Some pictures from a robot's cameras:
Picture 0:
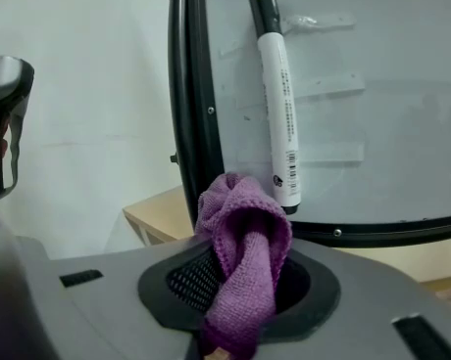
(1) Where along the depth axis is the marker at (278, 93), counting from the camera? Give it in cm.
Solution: 6.7 cm
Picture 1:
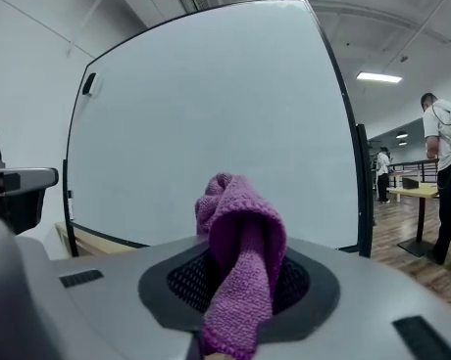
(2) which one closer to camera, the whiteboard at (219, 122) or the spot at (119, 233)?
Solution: the whiteboard at (219, 122)
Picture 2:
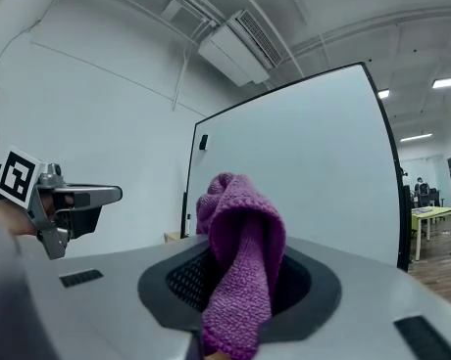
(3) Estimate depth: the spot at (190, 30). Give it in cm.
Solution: 138.1 cm
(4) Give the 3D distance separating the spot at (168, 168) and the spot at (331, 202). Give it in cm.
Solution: 138.0 cm
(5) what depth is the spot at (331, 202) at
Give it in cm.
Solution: 45.2 cm
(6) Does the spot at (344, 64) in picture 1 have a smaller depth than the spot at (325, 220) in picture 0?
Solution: no
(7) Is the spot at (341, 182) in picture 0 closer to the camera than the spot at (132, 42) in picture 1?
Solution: yes
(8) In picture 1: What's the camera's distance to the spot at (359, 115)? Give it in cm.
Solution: 291.9 cm
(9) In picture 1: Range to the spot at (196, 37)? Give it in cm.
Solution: 37.0 cm
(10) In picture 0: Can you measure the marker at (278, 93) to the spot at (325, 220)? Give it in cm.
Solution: 8.8 cm
